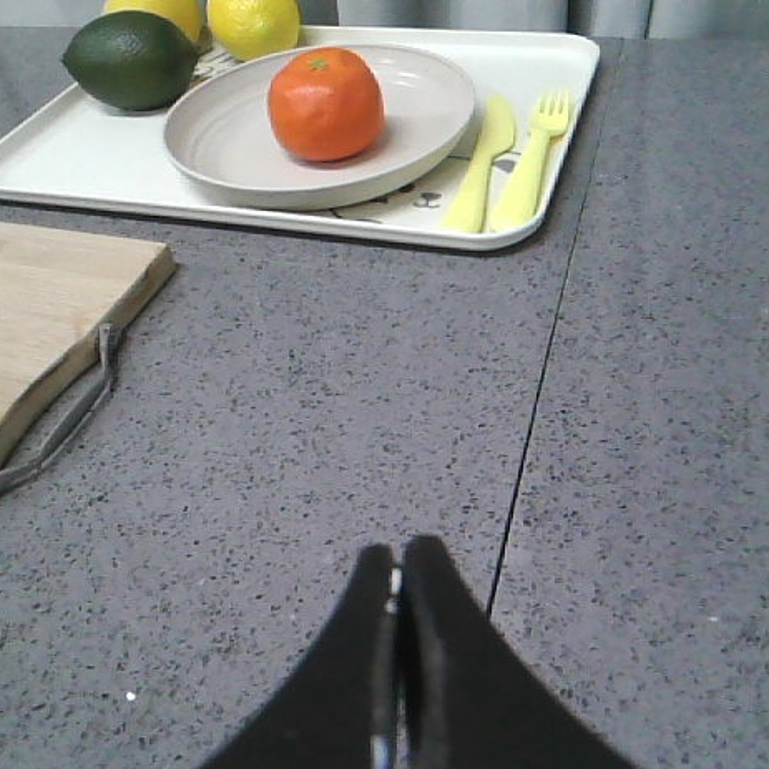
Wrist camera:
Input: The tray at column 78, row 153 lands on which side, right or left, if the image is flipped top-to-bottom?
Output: Left.
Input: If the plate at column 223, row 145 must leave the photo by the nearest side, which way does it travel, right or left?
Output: Left.
